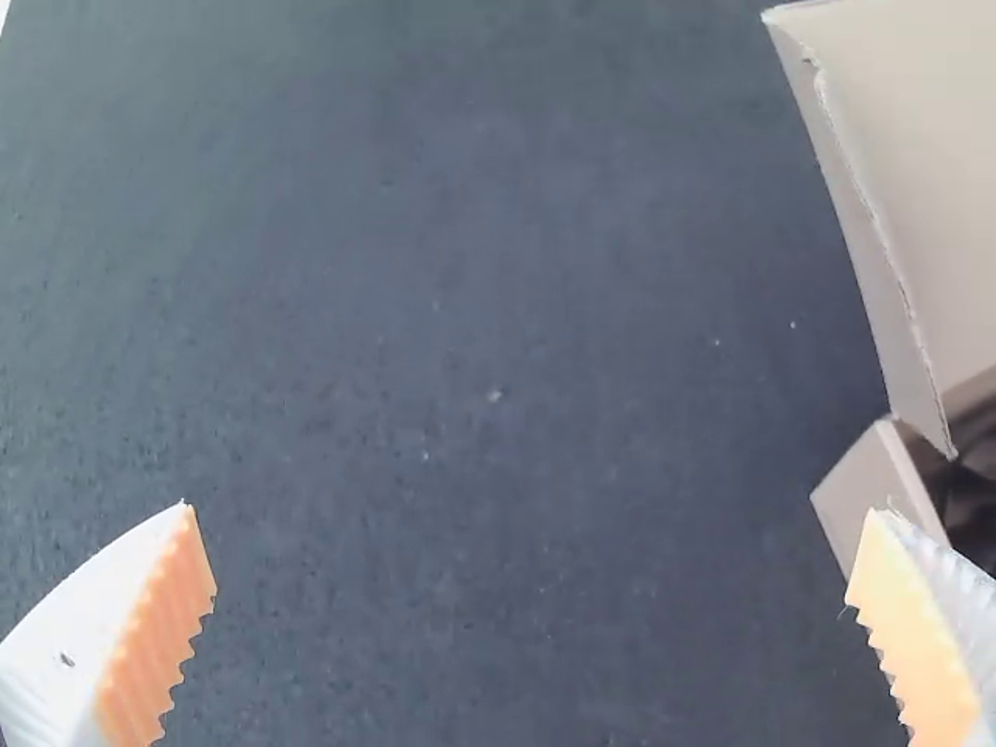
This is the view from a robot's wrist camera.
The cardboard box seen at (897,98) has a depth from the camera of 23.3 centimeters.
